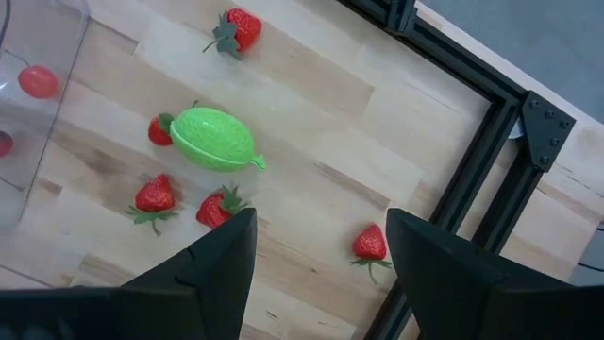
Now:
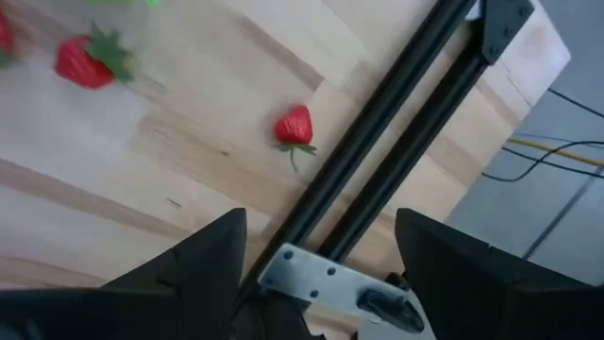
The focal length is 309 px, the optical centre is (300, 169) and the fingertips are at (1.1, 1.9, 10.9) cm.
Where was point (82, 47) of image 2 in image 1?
[216, 202]
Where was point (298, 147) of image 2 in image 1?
[375, 262]
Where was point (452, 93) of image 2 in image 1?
[514, 198]
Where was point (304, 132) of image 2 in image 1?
[378, 249]
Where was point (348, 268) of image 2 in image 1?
out of view
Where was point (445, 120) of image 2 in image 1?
[513, 224]
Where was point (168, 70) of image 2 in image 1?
[270, 209]
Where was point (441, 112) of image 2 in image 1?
[506, 217]
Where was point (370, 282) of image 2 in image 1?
out of view
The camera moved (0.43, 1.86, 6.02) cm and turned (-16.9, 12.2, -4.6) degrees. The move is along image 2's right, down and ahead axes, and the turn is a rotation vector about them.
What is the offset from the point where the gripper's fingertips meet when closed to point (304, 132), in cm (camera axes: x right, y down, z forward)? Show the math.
Same point in image 1: (378, 249)
Lens distortion: small
Corrected for the turn = (378, 249) rotated by (16.9, -12.2, 4.6) degrees = (306, 158)
Parallax in y = 158 - 132 = 26 px
Pixels from centre = 158 - 169 = -11 px
Depth = (focal length × move down - pixels from centre × move ahead) / parallax = (309 × 1.86 - (-11) × 6.02) / 26 = (574.74 - (-66.22)) / 26 = 640.96 / 26 = 24.7 cm
Right of the camera = (x - centre x) × depth / focal length = (304 - 300) × 24.7 / 309 = 0.3 cm
Down from the camera = (y - centre y) × depth / focal length = (132 - 169) × 24.7 / 309 = -3.0 cm
From the fingertips = (right, down, depth) - fingertips = (0.3, -3.0, 24.7) - (1.1, 1.9, 10.9) = (-0.8, -4.9, 13.8) cm
Between the fingers? no
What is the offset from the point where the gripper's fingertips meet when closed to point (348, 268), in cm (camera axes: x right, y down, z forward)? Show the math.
Same point in image 1: out of view, so can't triangulate
Depth by eye ≈ 32.0 cm
Right of the camera = (x - centre x) × depth / focal length = (348 - 300) × 32.0 / 309 = 5.0 cm
Down from the camera = (y - centre y) × depth / focal length = (268 - 169) × 32.0 / 309 = 10.3 cm
From the fingertips = (right, down, depth) - fingertips = (5.0, 10.3, 32.0) - (1.1, 1.9, 10.9) = (3.9, 8.4, 21.1) cm
Between the fingers? no
